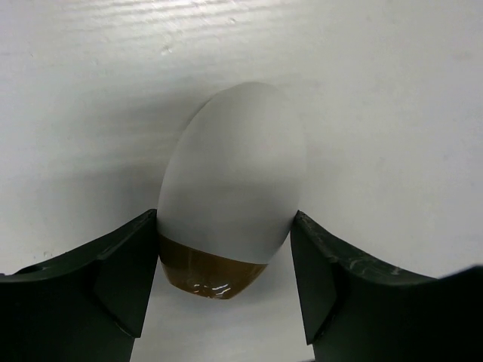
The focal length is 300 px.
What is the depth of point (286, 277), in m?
0.189
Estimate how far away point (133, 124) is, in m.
0.139
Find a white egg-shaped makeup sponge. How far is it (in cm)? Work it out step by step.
Location: (230, 194)
Endpoints: (213, 254), (260, 83)
Size in the image = sqrt((260 - 213)**2 + (254 - 83)**2) = 177 px
True size ~ 8.2 cm
Distance from the camera = focal length * true size / size in the image = 300 * 8.2 / 177 = 13.9 cm
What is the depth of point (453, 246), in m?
0.200
